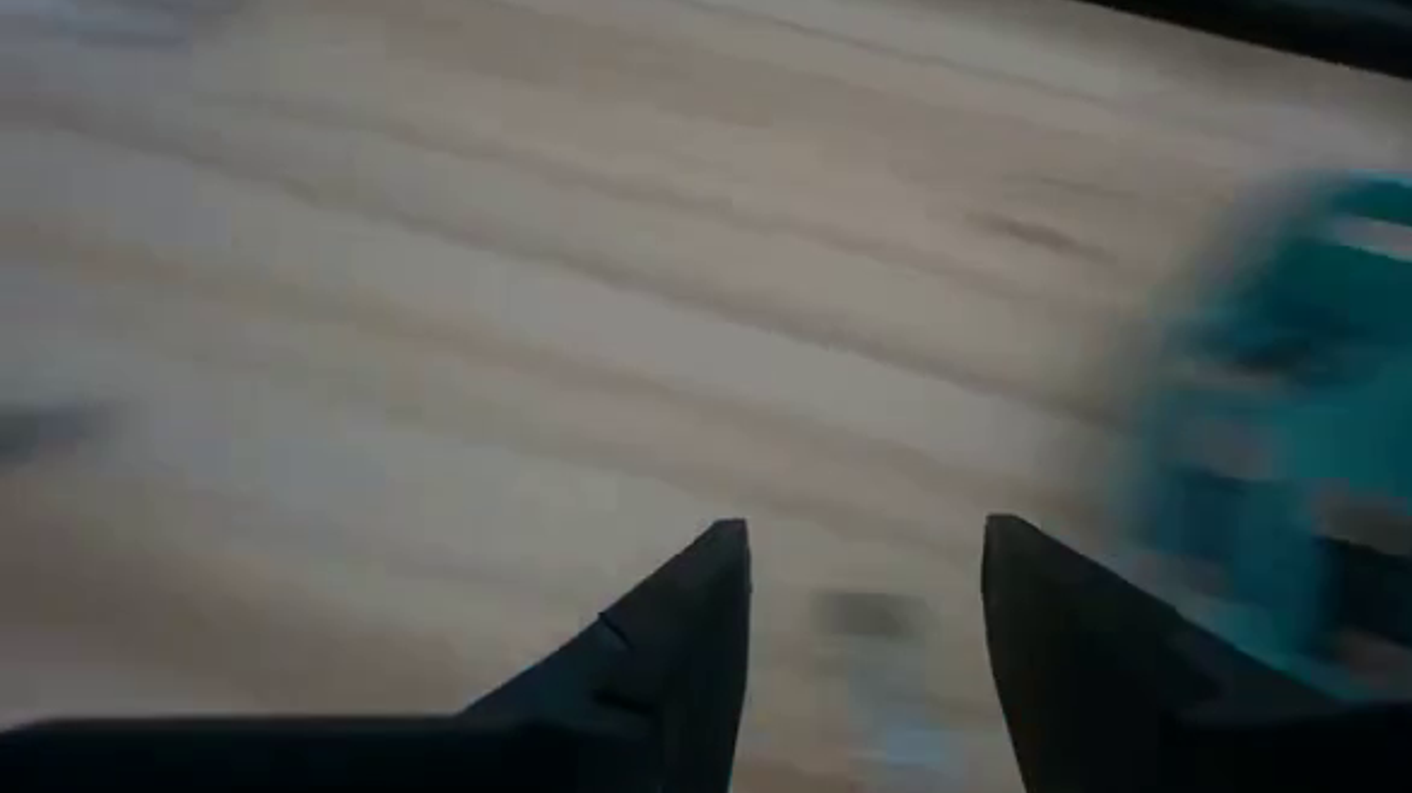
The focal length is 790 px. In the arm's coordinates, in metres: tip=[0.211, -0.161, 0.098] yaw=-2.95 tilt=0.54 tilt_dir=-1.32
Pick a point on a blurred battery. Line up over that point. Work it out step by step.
Blurred battery: at (871, 615)
Where the gripper would land: (829, 552)
Gap right in the image ≈ 0.011 m
Gap up in the image ≈ -0.017 m
Image right, in the arm's axes = (cos(yaw), sin(yaw)) = (cos(-2.95), sin(-2.95)) = (-0.982, -0.190)
Image up, in the arm's axes = (-sin(yaw), cos(yaw)) = (0.190, -0.982)
Move = gap right · image right + gap up · image up = 0.011 · (-0.982, -0.190) + (-0.017) · (0.190, -0.982) = (-0.014, 0.015) m
Target = tip + move = (0.211, -0.161) + (-0.014, 0.015) = (0.197, -0.146) m
Length of the move = √((-0.014)² + 0.015²) = 0.021 m
Lined up to begin with (within 0.02 m)? 0.021 ≥ 0.02, so no
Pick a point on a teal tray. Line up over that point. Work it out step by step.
Teal tray: at (1326, 507)
Where the gripper would land: (829, 552)
Gap right in the image ≈ 0.136 m
Gap up in the image ≈ 0.012 m
Image right, in the arm's axes = (cos(yaw), sin(yaw)) = (cos(-2.95), sin(-2.95)) = (-0.982, -0.190)
Image up, in the arm's axes = (-sin(yaw), cos(yaw)) = (0.190, -0.982)
Move = gap right · image right + gap up · image up = 0.136 · (-0.982, -0.190) + 0.012 · (0.190, -0.982) = (-0.131, -0.038) m
Target = tip + move = (0.211, -0.161) + (-0.131, -0.038) = (0.080, -0.199) m
Length of the move = √((-0.131)² + (-0.038)²) = 0.136 m
Lined up to begin with (within 0.02 m)? 0.136 ≥ 0.02, so no
